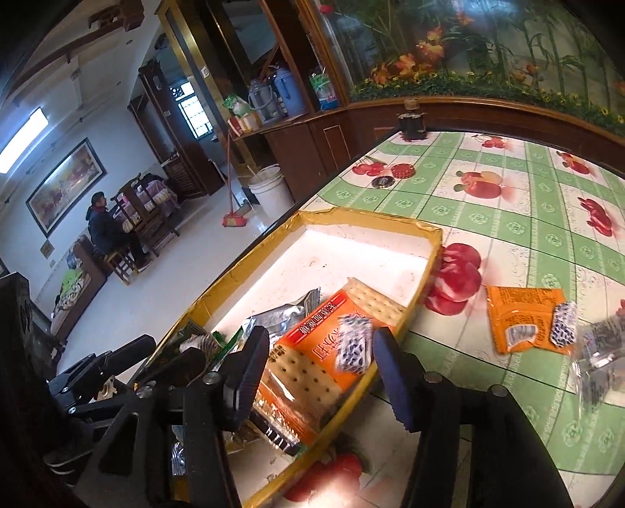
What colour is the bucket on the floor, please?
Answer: The bucket is white.
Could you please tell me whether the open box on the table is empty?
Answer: No, it isn't.
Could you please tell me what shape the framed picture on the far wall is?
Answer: The framed picture is rectangular.
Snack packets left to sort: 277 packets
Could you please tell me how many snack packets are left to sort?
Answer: 277 packets
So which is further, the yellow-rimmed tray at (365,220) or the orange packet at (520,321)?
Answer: The yellow-rimmed tray
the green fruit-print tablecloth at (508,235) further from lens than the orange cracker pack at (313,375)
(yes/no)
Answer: Yes
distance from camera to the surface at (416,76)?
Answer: 81.4 cm
